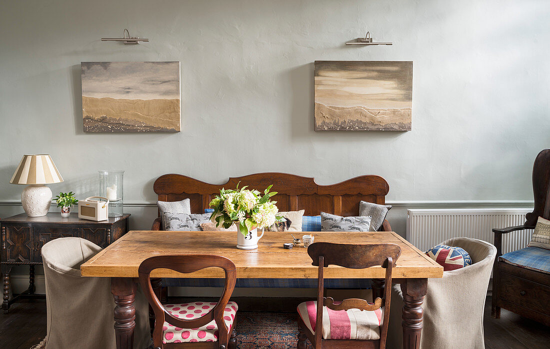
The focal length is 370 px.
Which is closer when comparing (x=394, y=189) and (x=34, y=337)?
(x=34, y=337)

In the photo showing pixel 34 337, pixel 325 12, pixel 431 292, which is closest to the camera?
pixel 431 292

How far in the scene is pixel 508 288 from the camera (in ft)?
10.1

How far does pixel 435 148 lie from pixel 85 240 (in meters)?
3.26

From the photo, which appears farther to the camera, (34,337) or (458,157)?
(458,157)

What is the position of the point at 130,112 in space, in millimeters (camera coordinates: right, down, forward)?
(-1419, -610, 3613)

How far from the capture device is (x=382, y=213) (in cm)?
342

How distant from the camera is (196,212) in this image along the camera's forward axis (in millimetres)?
3668

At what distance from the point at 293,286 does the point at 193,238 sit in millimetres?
1019

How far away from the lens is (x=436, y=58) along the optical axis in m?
3.65

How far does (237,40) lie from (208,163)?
1.25 meters

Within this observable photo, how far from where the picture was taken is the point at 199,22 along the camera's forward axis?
3.62 meters

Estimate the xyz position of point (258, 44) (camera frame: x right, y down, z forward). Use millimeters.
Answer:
(-160, -1288, 3625)

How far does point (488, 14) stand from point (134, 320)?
4.14 meters

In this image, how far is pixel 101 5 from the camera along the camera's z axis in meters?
3.62

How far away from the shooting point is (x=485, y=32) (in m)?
3.64

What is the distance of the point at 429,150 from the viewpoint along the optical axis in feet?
12.1

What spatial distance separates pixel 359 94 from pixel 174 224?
7.02 ft

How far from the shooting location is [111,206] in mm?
3521

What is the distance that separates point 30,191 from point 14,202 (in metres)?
0.53

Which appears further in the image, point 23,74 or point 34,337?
point 23,74

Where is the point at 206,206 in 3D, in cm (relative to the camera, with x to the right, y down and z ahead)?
(-68, 32, 366)

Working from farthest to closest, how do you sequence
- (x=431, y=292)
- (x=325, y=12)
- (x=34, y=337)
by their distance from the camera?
(x=325, y=12), (x=34, y=337), (x=431, y=292)
